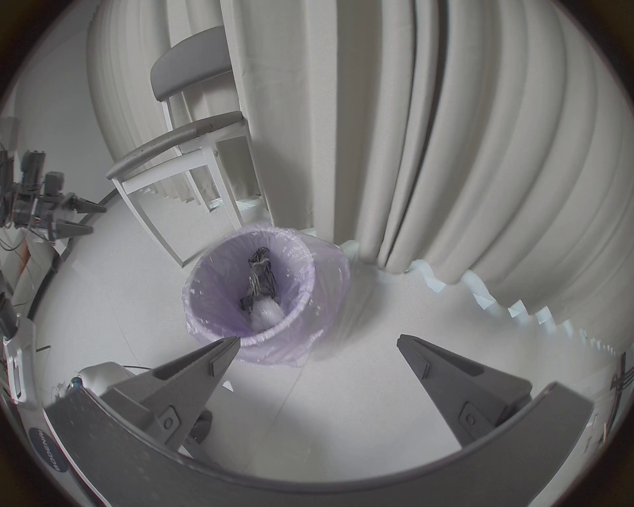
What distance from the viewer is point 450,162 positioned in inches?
9.47

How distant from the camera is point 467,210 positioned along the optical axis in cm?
33.1

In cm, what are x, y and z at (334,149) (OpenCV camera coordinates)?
(3.8, -22.5, 32.9)

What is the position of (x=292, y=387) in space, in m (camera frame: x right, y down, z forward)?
(-0.059, 0.318, 0.344)

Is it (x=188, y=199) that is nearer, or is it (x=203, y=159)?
(x=203, y=159)

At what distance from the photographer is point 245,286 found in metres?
0.360

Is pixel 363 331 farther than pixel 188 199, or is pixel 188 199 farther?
pixel 188 199

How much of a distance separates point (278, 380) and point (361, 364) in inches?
8.25

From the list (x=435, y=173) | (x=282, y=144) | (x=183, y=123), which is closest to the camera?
(x=435, y=173)

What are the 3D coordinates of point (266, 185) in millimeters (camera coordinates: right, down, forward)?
(-152, -209, 490)

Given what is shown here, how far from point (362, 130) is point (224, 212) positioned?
77.0cm

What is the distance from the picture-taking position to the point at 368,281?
532mm

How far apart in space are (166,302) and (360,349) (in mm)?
672

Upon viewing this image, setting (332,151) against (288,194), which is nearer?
(332,151)

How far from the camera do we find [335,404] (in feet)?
1.037

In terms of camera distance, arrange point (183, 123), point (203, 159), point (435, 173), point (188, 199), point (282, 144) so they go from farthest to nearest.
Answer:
point (188, 199) → point (183, 123) → point (282, 144) → point (203, 159) → point (435, 173)

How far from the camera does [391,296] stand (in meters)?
0.493

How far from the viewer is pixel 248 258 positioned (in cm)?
35.6

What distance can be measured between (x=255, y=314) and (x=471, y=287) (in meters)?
0.712

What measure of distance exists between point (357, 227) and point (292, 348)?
0.432 m

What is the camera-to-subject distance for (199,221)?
791 mm

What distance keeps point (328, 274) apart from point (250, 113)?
0.420 metres

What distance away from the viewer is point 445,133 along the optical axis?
20.5cm
